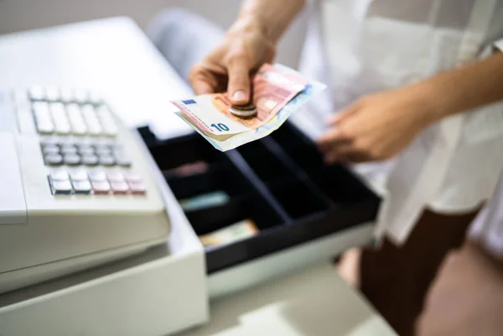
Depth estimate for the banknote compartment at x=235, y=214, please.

~82.0 centimeters

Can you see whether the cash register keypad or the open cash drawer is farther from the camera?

the open cash drawer

